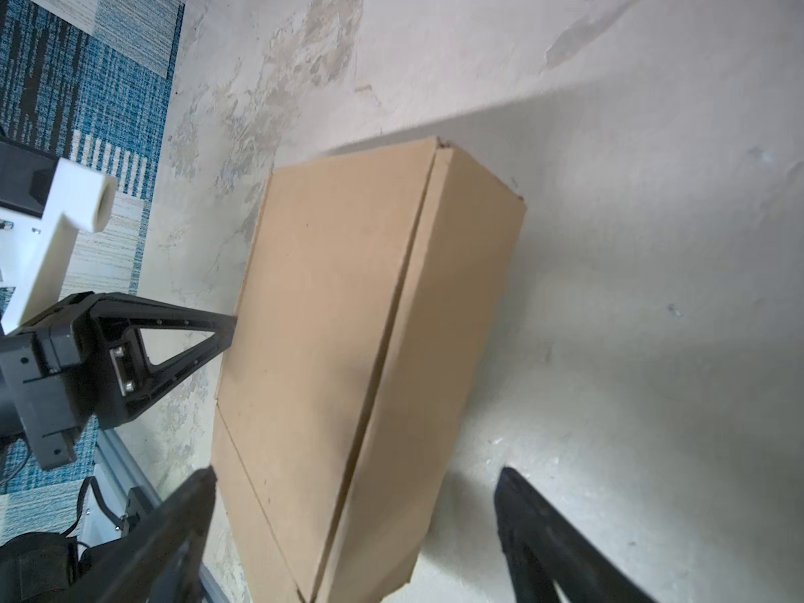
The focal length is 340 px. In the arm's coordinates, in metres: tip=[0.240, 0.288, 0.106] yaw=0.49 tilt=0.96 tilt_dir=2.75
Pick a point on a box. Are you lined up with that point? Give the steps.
Box: at (387, 231)
Spot straight below the gripper: (421, 465)
Error right in the image ~ 0.007 m (measured in the arm's xy plane; from this camera angle, the point appears left of the landing spot)
Error up in the image ~ 0.073 m
Image right, in the arm's axes = (cos(yaw), sin(yaw)) = (cos(0.49), sin(0.49)) = (0.882, 0.471)
Image up, in the arm's axes = (-sin(yaw), cos(yaw)) = (-0.471, 0.882)
Move = error right * image right + error up * image up = 0.007 * (0.882, 0.471) + 0.073 * (-0.471, 0.882) = (-0.028, 0.068) m
New position = tip + move = (0.240, 0.288) + (-0.028, 0.068) = (0.212, 0.356) m
Length of the move = sqrt((-0.028)**2 + 0.068**2) = 0.074 m
Lined up (within 0.02 m)? 0.074 >= 0.02, so no
